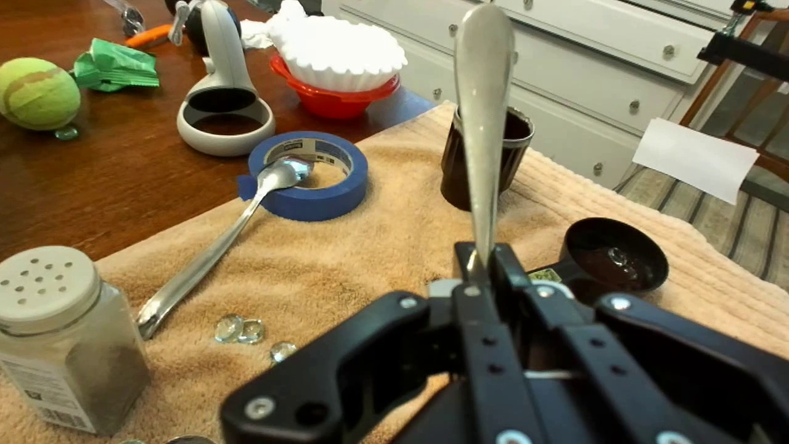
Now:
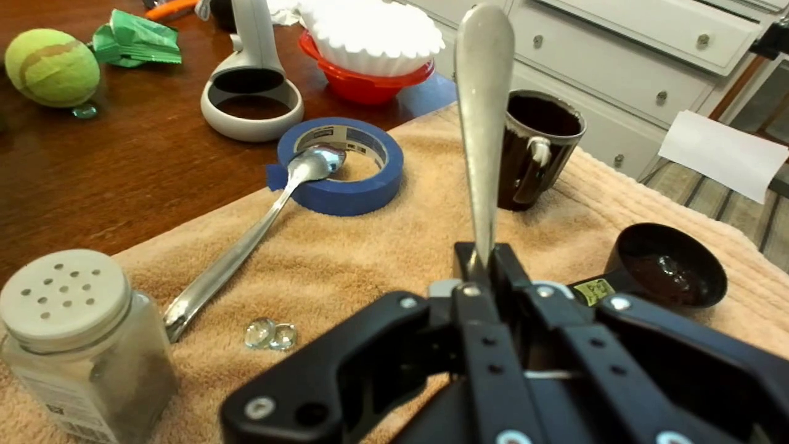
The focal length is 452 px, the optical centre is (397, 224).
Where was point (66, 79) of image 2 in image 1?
[48, 104]
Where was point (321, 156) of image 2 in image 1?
[290, 166]
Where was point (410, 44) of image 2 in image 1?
[372, 62]
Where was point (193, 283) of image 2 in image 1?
[166, 285]
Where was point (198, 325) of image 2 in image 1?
[171, 323]
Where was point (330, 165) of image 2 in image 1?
[299, 175]
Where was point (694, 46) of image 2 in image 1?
[661, 57]
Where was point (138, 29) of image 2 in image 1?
[117, 56]
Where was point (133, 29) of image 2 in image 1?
[112, 56]
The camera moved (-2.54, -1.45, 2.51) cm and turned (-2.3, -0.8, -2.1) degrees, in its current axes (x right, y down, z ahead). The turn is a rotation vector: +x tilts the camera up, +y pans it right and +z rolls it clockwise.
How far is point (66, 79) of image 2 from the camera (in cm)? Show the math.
Match in image 1: (48, 104)
Lens distortion: small
Corrected for the turn = (48, 104) rotated by (2.3, 0.8, 2.1) degrees = (59, 73)
Disparity in x = 59 - 66 = -7 px, too small to triangulate
Depth by eye ≈ 37.4 cm
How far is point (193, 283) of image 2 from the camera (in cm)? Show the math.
Match in image 1: (166, 285)
Lens distortion: small
Corrected for the turn = (166, 285) rotated by (2.3, 0.8, 2.1) degrees = (173, 258)
Disparity in y = 258 - 283 = -25 px
Pixels from centre = 258 - 224 = 34 px
Depth = (focal length · move down - pixels from centre · move ahead) / disparity = (452 · (-1.45) - 34 · 2.51) / (-25) = (-655.4 - 85.34) / (-25) = -740.74 / (-25) = 29.6 cm
